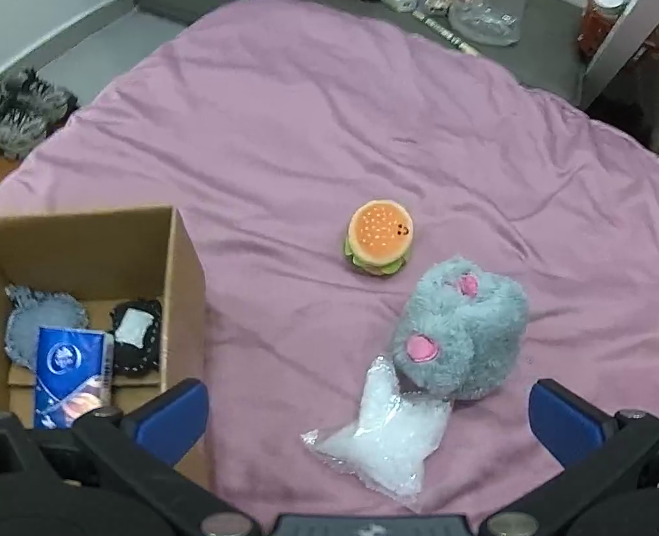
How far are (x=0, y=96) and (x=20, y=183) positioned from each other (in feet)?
2.636

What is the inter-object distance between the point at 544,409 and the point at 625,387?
0.267 meters

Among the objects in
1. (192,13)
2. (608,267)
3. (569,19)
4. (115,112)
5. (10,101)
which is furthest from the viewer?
(192,13)

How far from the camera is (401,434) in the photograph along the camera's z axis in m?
0.268

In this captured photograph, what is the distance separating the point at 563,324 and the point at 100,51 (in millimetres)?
1478

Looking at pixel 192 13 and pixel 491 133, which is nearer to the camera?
pixel 491 133

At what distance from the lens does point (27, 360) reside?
288 millimetres

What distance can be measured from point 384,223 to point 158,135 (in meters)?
0.236

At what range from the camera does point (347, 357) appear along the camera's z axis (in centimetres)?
32.7

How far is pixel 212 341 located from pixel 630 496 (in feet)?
0.989

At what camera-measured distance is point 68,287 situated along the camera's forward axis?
0.318 metres

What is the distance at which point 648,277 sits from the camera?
37.8cm

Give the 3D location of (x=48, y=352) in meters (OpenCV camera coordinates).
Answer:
(-0.181, 0.053, 0.274)

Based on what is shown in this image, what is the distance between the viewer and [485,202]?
41.2cm

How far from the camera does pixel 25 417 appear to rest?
28.0cm

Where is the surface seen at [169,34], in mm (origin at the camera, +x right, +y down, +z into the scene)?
(-514, -727, 1357)

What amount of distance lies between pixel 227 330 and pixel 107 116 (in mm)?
272

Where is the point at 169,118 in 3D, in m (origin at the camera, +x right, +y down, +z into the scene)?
(-0.160, -0.145, 0.449)

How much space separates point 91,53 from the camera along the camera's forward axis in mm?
1279

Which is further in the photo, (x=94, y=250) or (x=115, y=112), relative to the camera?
(x=115, y=112)

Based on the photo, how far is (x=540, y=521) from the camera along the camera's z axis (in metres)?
0.058

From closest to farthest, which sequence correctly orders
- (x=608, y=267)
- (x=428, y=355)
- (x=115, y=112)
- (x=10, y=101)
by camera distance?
(x=428, y=355) → (x=608, y=267) → (x=115, y=112) → (x=10, y=101)

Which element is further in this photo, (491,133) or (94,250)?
(491,133)
